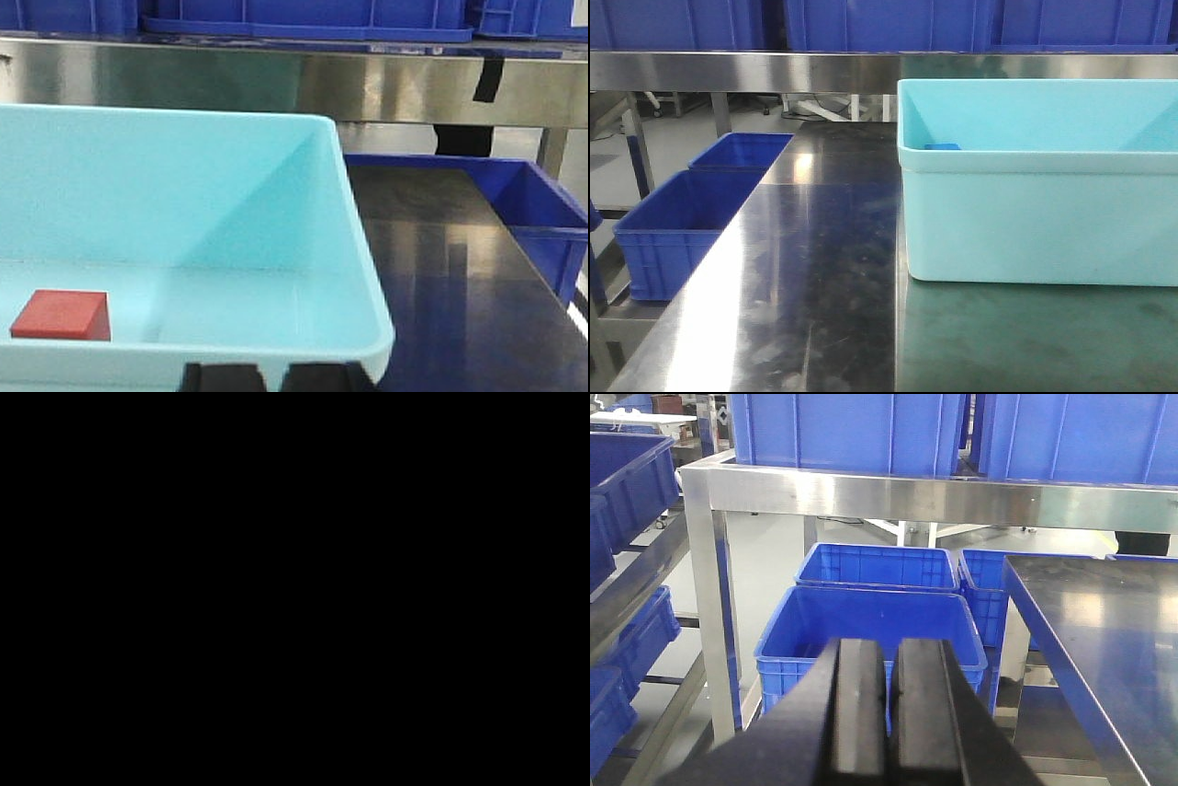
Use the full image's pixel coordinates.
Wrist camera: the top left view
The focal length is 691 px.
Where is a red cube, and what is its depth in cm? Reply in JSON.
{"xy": [60, 315], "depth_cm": 32.1}
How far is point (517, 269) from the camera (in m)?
0.46
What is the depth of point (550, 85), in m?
0.58
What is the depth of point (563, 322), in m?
0.41
